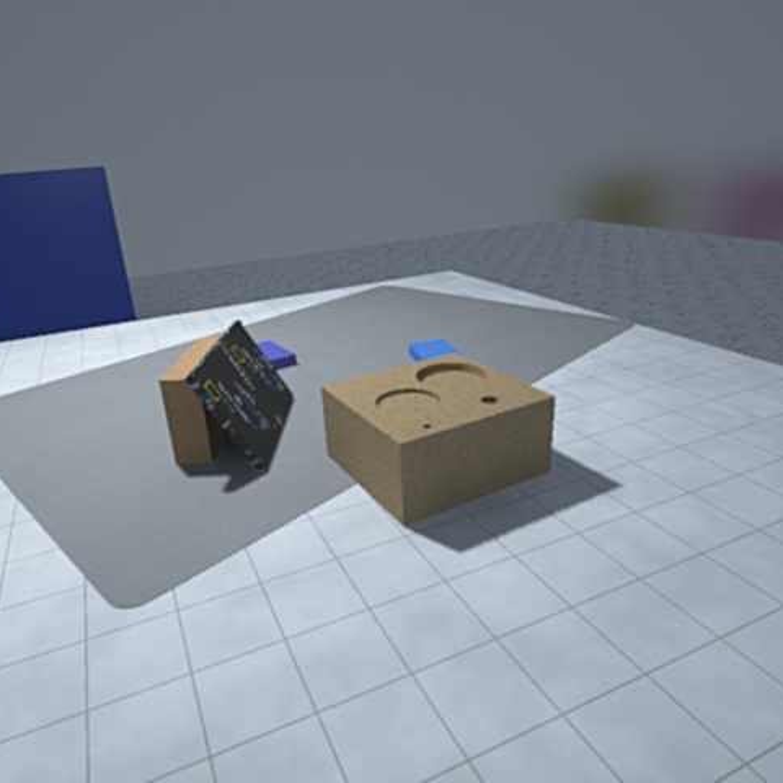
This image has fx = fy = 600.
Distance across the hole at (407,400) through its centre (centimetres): 4.6
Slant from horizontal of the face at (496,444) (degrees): 90
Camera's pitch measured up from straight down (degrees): 67
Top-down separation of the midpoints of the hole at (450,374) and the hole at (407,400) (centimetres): 5.8
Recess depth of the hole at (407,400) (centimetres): 0.4
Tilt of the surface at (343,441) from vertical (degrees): 0
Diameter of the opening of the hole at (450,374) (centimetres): 5.4
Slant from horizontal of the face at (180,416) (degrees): 90
